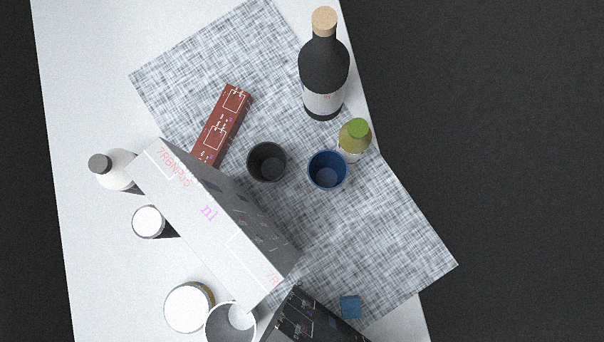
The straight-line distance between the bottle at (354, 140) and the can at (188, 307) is 15.9 inches.
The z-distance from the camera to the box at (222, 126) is 27.6 inches.
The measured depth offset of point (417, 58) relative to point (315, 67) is 39.7 inches.
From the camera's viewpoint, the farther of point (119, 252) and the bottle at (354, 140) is point (119, 252).
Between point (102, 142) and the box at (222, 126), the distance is 10.0 inches.
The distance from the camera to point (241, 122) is 29.0 inches.
